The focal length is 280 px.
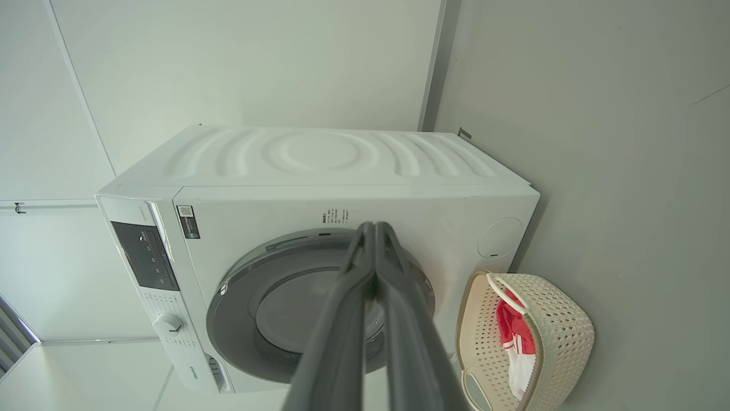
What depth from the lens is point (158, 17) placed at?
614mm
